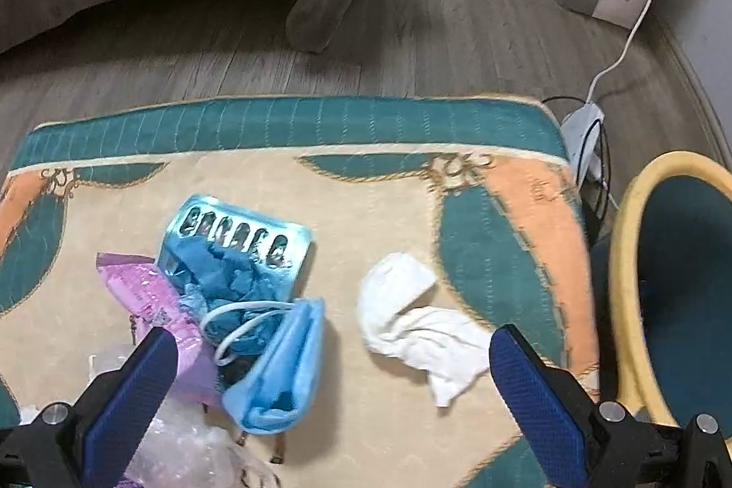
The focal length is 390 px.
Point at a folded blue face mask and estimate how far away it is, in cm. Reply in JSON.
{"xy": [285, 368], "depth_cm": 18.3}
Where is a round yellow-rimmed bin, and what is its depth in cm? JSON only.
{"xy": [631, 267], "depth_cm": 19.4}
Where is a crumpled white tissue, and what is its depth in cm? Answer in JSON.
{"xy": [421, 331], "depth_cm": 21.2}
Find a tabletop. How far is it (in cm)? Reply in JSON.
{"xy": [496, 267], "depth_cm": 23.0}
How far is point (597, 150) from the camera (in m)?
0.50
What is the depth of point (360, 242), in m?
0.25
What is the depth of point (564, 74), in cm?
61.1
